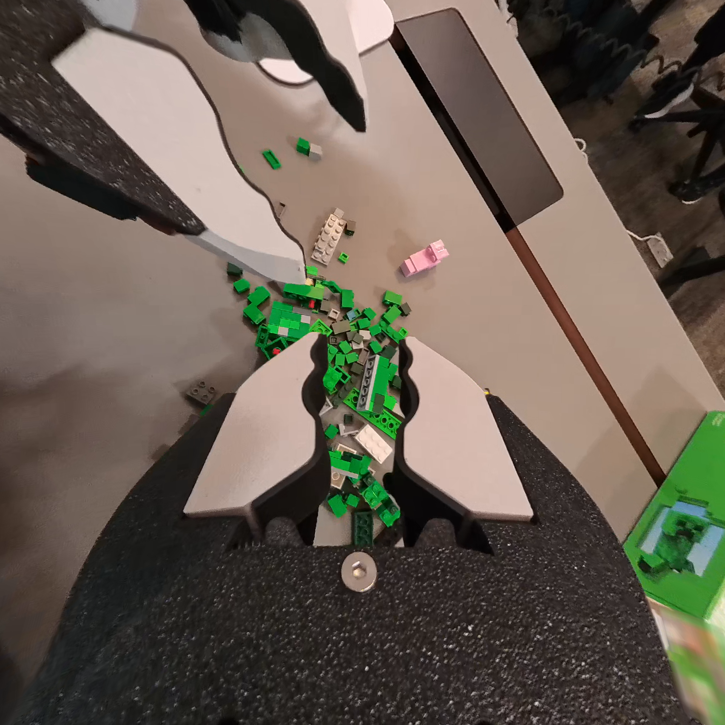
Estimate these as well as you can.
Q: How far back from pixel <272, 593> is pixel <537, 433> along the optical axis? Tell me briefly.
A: 0.269 m farther.
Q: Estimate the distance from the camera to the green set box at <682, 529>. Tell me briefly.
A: 0.302 m, roughly.
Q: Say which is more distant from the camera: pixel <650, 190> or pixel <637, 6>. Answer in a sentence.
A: The more distant is pixel <637, 6>.
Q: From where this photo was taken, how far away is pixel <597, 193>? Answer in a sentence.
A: The camera is 0.385 m from pixel <597, 193>.
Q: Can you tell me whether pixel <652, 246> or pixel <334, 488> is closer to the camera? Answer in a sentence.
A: It looks like pixel <334, 488> is nearer.
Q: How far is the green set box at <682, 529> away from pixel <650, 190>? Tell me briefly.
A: Around 2.006 m, point to point.
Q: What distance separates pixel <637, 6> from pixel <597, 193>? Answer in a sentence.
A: It's about 2.711 m.
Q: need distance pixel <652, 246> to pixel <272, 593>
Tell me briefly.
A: Roughly 2.134 m.
